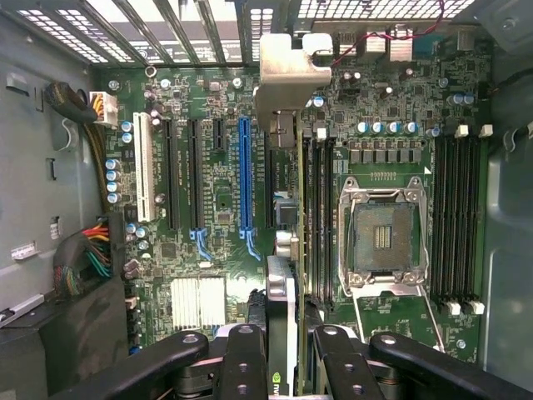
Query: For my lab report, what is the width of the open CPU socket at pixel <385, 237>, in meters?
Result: 0.075 meters
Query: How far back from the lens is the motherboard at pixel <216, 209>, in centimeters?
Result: 27.6 centimeters
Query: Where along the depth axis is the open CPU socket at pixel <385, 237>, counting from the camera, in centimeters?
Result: 28.0 centimeters
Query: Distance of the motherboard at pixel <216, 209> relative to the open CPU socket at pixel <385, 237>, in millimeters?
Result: 145 millimeters
